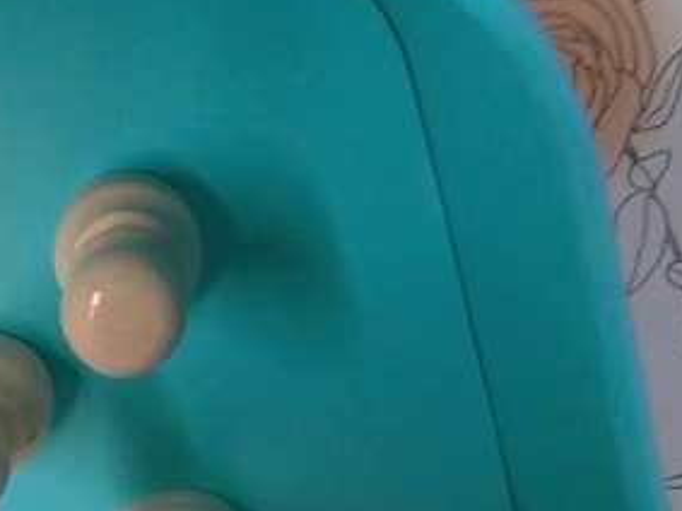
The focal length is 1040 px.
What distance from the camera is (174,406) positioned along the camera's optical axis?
0.11 meters

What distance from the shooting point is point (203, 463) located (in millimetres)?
116

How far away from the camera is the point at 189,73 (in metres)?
0.10

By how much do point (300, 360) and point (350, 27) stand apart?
0.118 ft

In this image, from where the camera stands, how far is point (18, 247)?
10.7cm

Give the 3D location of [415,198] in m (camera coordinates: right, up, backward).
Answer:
(0.007, 0.006, -0.112)

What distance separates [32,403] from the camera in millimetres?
106

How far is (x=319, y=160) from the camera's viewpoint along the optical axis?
0.11m

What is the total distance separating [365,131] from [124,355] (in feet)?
0.12

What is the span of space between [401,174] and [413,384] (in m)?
0.02

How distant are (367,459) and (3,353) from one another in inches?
1.68

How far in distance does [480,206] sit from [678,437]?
1.69 inches

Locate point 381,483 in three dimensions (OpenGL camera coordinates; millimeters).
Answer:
(4, -26, -120)

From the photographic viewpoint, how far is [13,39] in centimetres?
10.2

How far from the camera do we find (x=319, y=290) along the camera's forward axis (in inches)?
4.45

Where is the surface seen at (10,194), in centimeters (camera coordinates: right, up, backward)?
(-3.5, 0.6, -10.6)

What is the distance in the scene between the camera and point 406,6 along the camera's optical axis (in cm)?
10.3

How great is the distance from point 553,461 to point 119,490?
4.8 centimetres
